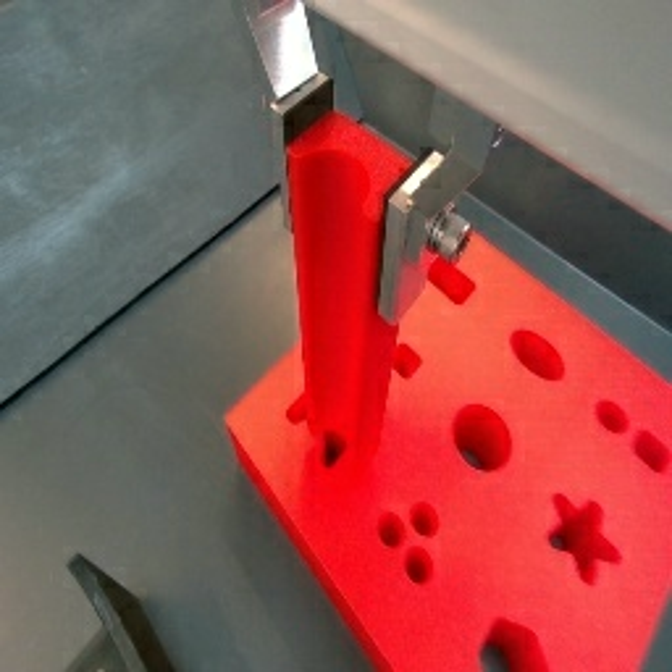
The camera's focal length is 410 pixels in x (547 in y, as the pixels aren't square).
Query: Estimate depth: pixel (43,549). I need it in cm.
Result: 27.0 cm
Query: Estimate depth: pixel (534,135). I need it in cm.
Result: 7.2 cm
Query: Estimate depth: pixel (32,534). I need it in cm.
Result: 27.5 cm
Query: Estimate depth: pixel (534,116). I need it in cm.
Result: 7.0 cm
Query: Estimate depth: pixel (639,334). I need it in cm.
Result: 34.5 cm
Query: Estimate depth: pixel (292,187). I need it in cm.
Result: 12.7 cm
